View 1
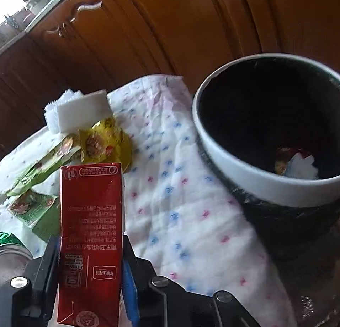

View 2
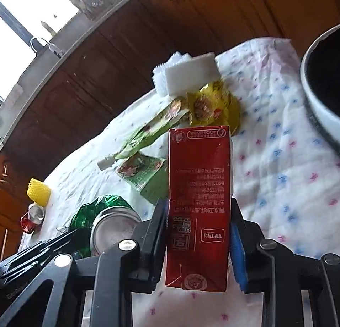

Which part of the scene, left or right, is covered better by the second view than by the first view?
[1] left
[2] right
[1] left
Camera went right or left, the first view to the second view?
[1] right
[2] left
[2] left
